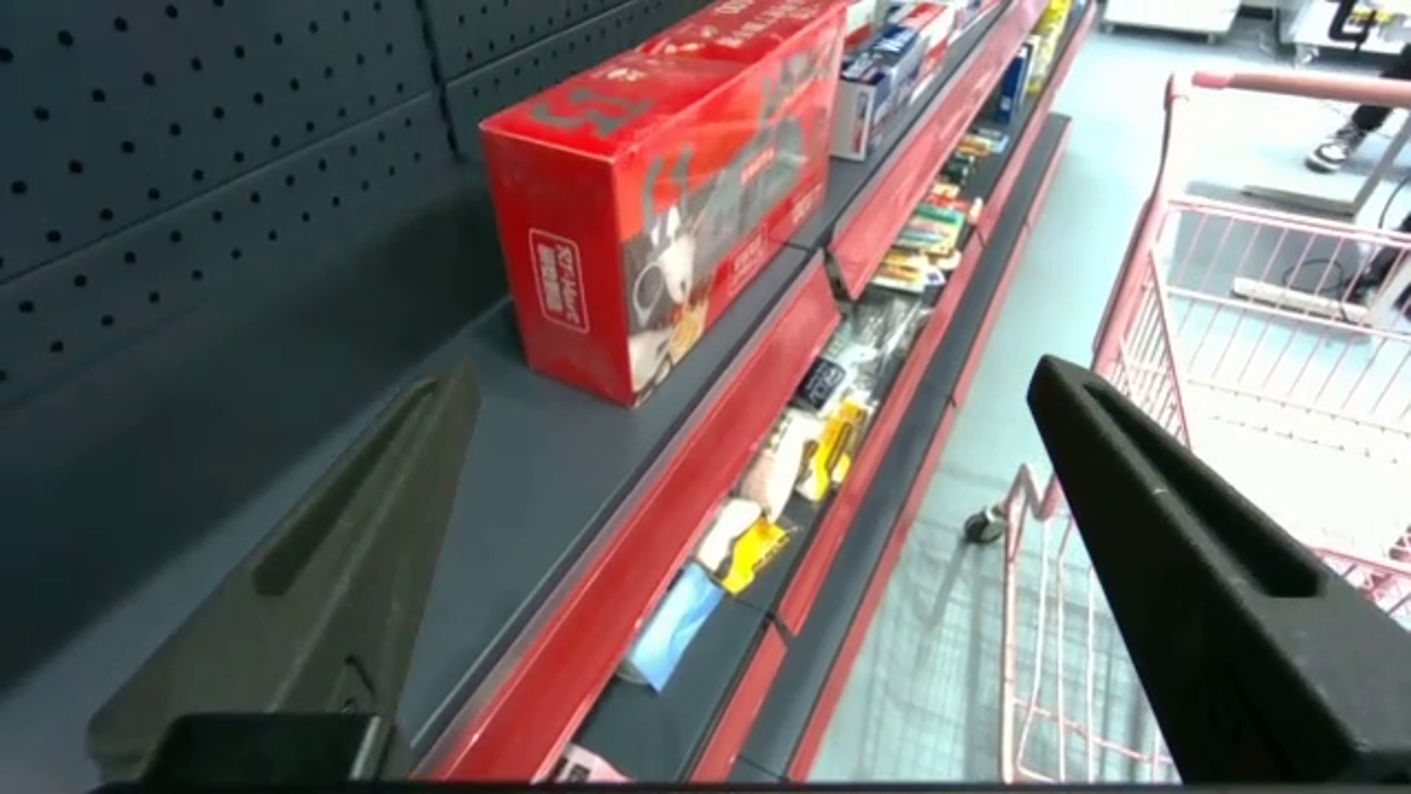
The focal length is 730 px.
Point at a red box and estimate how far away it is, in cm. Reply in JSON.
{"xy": [658, 162], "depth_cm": 28.3}
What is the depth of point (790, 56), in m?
0.363
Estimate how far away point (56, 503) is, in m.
0.330
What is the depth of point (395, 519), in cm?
9.5
